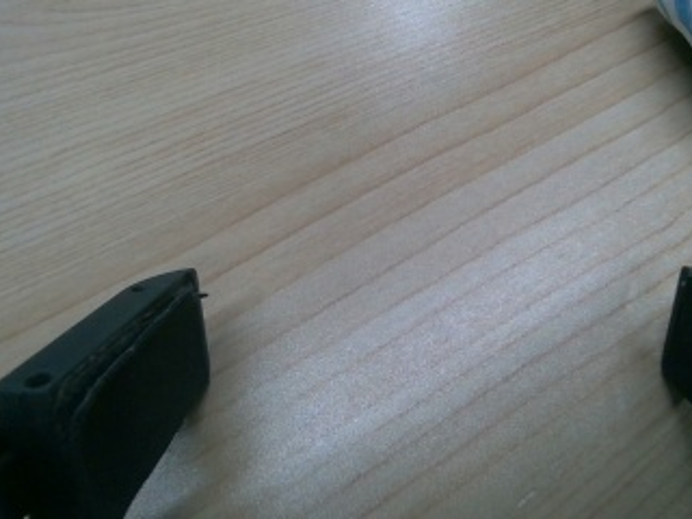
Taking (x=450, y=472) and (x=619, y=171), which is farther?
(x=619, y=171)

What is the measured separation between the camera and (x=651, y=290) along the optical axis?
96 millimetres

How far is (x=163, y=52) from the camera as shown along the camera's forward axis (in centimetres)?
14.1

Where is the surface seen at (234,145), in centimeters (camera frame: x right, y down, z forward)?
(-2.8, -2.9, 12.3)

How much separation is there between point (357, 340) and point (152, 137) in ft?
0.26

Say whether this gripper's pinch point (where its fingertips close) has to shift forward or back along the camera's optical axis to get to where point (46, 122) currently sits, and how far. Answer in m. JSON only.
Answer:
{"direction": "forward", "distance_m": 0.020}

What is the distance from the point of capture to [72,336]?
0.210 ft

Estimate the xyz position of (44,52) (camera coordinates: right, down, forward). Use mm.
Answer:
(-88, -61, 144)

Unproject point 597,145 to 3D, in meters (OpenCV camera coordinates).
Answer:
(0.064, -0.029, 0.114)

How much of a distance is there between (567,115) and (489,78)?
2.4 centimetres

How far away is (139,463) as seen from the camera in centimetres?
6.9

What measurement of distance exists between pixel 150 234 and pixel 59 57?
2.85 inches

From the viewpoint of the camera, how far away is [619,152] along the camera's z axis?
11.3 cm

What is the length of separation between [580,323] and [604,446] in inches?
0.96

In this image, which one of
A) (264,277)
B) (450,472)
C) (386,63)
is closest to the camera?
(450,472)

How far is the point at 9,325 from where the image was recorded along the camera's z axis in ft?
0.35

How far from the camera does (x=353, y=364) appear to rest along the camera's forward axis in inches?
3.75

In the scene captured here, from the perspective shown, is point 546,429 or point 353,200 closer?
point 546,429

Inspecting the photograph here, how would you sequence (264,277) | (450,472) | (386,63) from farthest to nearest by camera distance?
(386,63) → (264,277) → (450,472)

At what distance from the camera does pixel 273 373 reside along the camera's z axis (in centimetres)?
9.6

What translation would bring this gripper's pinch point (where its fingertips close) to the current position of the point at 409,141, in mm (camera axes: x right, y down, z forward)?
(-3, -37, 8)

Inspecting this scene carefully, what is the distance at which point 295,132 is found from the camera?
0.12m

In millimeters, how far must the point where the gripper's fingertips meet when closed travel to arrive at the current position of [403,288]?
12

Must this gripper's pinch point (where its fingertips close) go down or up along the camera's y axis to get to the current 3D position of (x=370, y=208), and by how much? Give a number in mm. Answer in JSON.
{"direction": "up", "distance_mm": 19}

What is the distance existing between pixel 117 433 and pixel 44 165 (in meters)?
0.09

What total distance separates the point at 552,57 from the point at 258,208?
9.3 centimetres

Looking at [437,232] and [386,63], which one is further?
[386,63]
